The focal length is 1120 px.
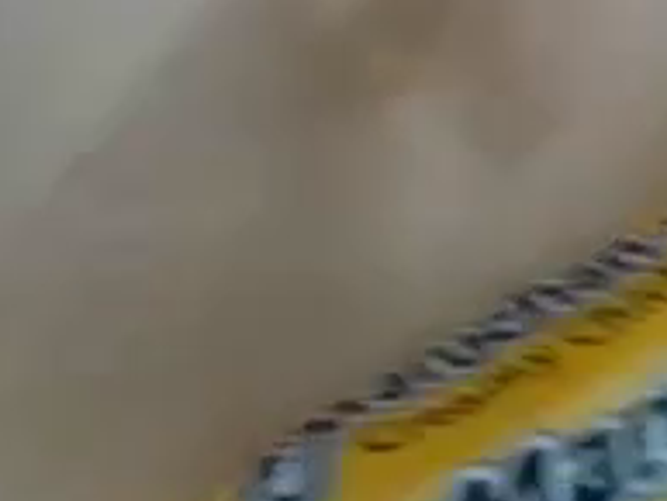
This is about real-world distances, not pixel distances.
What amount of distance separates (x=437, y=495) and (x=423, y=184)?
46 mm

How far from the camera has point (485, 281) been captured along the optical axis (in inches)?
6.15

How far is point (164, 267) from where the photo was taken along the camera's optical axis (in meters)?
0.140

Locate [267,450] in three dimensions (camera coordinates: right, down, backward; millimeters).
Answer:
(-9, 27, -147)

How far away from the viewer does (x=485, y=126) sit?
15.4 centimetres

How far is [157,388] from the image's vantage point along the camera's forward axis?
0.140m

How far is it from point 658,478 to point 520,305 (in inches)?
1.37

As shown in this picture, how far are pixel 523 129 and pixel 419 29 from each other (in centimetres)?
2.0

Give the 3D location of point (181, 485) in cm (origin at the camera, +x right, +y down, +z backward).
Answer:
(-1.9, 3.0, -14.3)

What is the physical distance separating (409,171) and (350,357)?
0.026 metres

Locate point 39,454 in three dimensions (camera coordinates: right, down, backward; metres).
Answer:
(-0.036, 0.025, -0.136)

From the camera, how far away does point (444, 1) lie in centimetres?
15.0

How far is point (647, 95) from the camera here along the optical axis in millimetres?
162

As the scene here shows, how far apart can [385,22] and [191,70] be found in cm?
2.6

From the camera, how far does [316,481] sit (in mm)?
124

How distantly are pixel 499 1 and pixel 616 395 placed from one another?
56 mm

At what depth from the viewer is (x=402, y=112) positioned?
14.9 centimetres

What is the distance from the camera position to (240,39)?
0.140 meters
